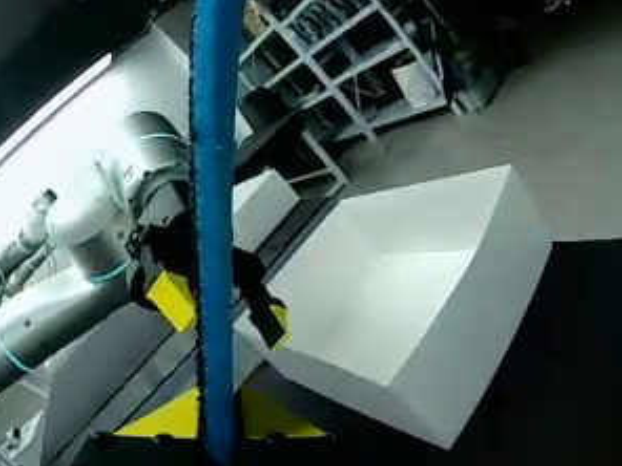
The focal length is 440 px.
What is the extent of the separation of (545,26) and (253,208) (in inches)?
136.08

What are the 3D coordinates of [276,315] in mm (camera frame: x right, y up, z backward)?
(-27, -68, -358)

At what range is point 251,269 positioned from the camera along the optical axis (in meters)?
0.398

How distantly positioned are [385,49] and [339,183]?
49.05 inches

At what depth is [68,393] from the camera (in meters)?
1.579

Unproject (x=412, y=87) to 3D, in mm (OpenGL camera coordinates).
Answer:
(844, 1140, -3330)

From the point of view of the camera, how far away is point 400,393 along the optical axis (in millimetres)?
375

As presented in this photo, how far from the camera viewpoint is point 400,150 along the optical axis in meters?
3.611

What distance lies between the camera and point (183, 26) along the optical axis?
4714mm

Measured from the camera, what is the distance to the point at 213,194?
0.076 meters

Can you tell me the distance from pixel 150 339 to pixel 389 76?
3.567m

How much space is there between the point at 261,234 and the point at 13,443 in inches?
78.68

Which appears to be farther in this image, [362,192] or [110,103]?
[110,103]

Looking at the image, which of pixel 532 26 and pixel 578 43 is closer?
pixel 578 43

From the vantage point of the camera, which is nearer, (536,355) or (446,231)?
(536,355)

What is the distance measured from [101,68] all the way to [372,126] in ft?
9.666

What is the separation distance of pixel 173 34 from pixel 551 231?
458.1 cm

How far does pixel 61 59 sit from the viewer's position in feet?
13.264

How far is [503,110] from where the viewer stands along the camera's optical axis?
276.6 centimetres

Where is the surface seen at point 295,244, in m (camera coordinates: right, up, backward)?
(-0.045, -0.033, -1.269)

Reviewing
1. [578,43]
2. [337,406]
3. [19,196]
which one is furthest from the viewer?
[19,196]

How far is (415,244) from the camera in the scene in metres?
0.735

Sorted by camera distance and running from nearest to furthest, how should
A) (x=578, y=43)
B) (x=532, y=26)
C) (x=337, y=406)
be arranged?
(x=337, y=406) → (x=578, y=43) → (x=532, y=26)
